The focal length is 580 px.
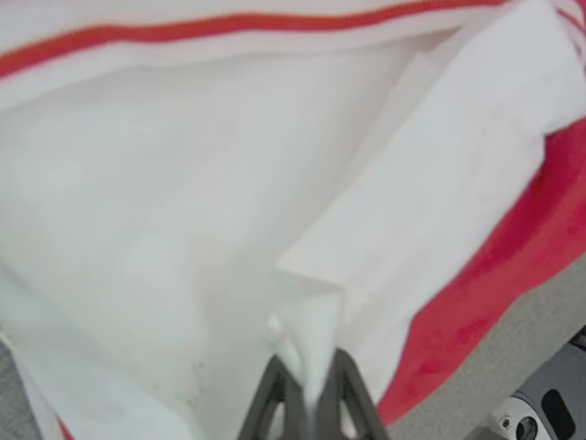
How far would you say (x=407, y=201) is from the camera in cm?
15.1

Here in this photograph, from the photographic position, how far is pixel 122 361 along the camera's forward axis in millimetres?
129

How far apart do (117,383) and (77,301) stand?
0.070 feet

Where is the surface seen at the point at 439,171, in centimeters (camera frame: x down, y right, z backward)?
(-1.3, 3.8, -15.6)

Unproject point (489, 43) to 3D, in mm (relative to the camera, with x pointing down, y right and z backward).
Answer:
(-47, 52, -160)

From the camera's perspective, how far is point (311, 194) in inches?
5.99

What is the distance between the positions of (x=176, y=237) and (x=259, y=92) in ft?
0.136

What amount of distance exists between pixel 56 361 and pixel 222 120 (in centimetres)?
6.8

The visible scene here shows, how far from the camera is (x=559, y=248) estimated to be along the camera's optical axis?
7.69 inches

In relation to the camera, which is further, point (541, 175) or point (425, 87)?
point (541, 175)

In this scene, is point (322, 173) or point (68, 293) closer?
point (68, 293)

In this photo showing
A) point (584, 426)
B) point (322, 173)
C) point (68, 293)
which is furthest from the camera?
point (584, 426)

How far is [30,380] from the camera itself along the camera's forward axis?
0.443 ft

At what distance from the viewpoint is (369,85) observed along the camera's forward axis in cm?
16.0

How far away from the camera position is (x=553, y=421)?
47.4 cm

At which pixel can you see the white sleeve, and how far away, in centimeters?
[133, 223], 13.3 centimeters

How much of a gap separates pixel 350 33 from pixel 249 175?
44mm

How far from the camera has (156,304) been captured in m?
0.133
